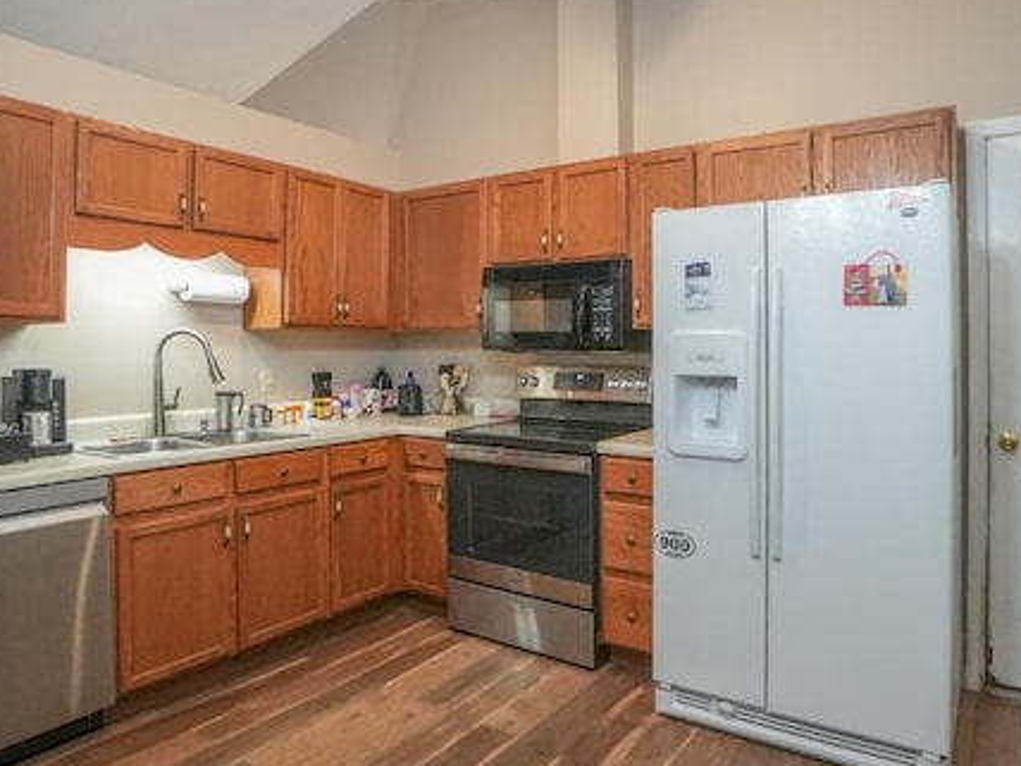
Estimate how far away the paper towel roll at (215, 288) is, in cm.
344.1
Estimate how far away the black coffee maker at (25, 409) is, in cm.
282.6
